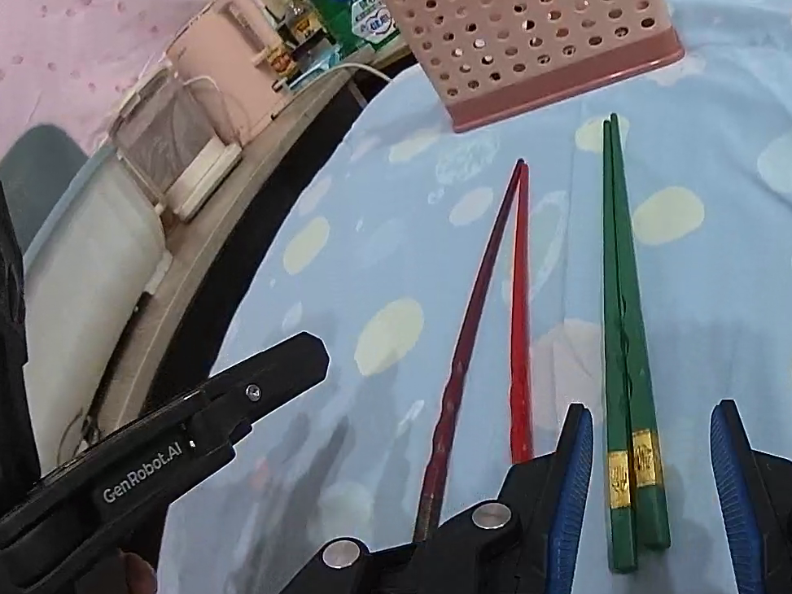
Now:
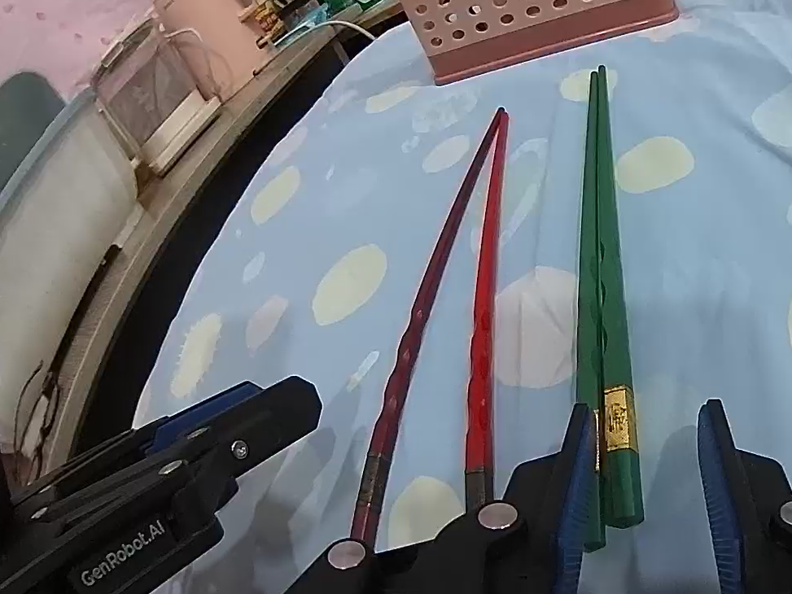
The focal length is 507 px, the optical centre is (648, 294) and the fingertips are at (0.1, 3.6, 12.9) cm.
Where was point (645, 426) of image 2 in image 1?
[670, 464]
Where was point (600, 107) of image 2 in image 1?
[614, 157]
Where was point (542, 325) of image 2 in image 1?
[573, 375]
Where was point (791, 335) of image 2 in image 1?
out of view
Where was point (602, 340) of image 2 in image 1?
[628, 387]
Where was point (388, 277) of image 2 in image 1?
[426, 330]
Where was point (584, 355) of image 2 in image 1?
[612, 401]
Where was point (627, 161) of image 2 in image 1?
[643, 213]
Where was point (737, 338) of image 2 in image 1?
[748, 381]
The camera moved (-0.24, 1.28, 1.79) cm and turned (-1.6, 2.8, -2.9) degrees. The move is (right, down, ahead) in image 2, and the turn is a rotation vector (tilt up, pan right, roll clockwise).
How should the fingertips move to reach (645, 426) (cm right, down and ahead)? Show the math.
Same point in image 1: (670, 464)
Lens distortion: too large to triangulate
Estimated depth ≈ 13.9 cm
Right of the camera = (x - centre x) × depth / focal length = (645 - 648) × 13.9 / 507 = -0.1 cm
Down from the camera = (y - centre y) × depth / focal length = (426 - 294) × 13.9 / 507 = 3.6 cm
From the fingertips = (right, down, depth) - fingertips = (-0.1, 3.6, 13.9) - (0.1, 3.6, 12.9) = (-0.2, 0.0, 1.0) cm
Would closing now pinch that exact spot? maybe
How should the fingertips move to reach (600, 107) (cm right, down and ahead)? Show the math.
Same point in image 1: (614, 157)
Lens distortion: too large to triangulate
Estimated depth ≈ 23.8 cm
Right of the camera ≈ -2.4 cm
Down from the camera ≈ -9.3 cm
From the fingertips = (right, down, depth) - fingertips = (-2.4, -9.3, 23.8) - (0.1, 3.6, 12.9) = (-2.5, -12.9, 10.9) cm
Would closing now pinch that exact spot? no
